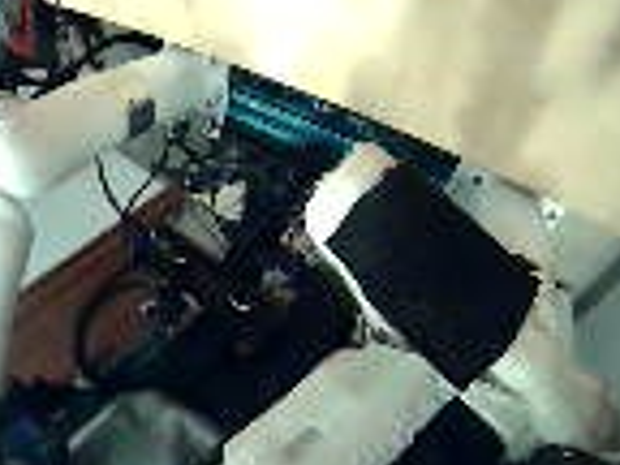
Prompt: Checking: how far is the point at (402, 32) from the point at (488, 127) (inches)? Roughly is fine.
Response: Somewhere around 5 in.

Prompt: Find the real distance, not the image one, between the point at (441, 161) and the point at (135, 165). (in inches) Roughly is fine.
Response: Around 76 in, point to point.

Prompt: In terms of depth, which comes first from the camera: the point at (441, 161) or the point at (402, 32)?
Response: The point at (402, 32) is the nearer one.

Prompt: I'd like the distance from the camera to the point at (10, 294). (in inches) Roughly is fine.
Response: The depth is 10 in.

